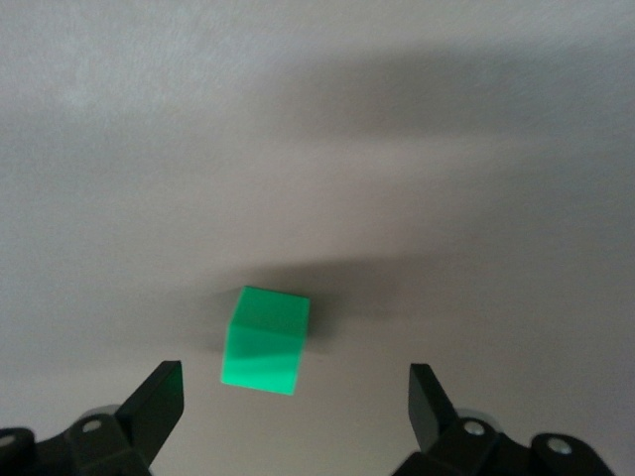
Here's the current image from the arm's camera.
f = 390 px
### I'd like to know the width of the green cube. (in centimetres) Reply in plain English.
My estimate is 3.4 centimeters.

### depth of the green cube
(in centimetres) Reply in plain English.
It's about 16.8 centimeters away.

